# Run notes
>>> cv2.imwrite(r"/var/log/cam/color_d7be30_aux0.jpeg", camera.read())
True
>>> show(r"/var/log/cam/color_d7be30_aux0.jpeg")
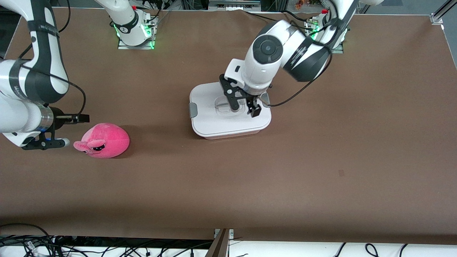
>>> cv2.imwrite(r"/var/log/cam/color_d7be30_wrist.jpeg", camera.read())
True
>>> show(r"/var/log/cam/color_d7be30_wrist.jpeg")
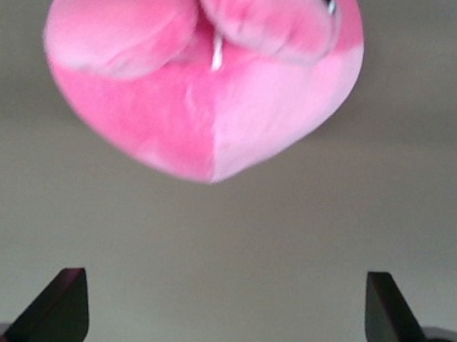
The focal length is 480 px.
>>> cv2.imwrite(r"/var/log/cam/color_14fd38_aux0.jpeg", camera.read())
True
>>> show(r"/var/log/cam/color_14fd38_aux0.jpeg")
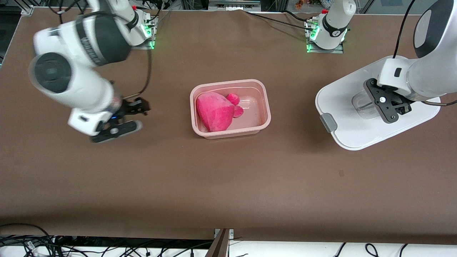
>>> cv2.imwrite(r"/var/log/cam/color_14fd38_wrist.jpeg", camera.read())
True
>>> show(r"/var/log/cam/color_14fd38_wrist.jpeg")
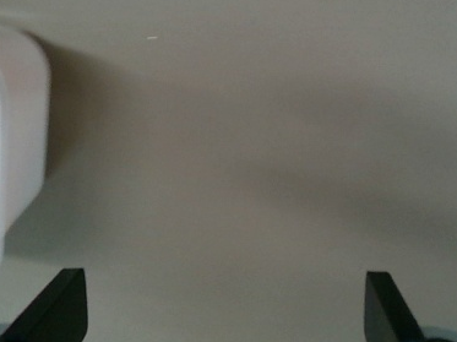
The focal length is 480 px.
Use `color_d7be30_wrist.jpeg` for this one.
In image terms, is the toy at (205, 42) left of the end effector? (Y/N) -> Y
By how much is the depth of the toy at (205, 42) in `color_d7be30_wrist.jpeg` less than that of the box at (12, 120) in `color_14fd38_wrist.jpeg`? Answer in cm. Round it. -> 18
